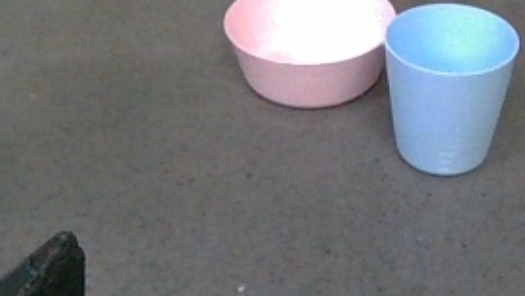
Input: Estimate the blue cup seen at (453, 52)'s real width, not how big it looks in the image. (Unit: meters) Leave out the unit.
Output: 0.066
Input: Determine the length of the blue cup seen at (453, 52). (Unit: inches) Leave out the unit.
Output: 4.1
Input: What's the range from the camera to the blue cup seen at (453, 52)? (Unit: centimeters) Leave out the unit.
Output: 47.7
